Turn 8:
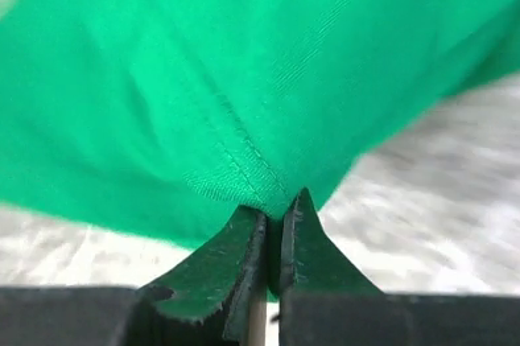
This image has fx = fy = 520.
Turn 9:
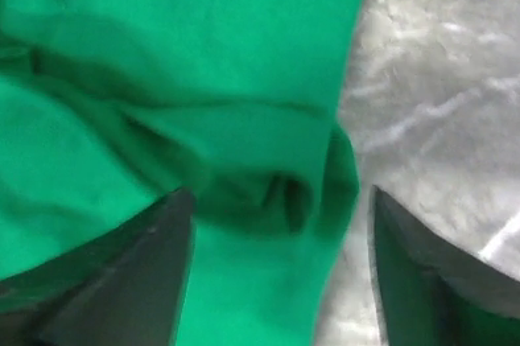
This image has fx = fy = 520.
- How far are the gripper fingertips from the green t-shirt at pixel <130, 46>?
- Approximately 7.0 cm.
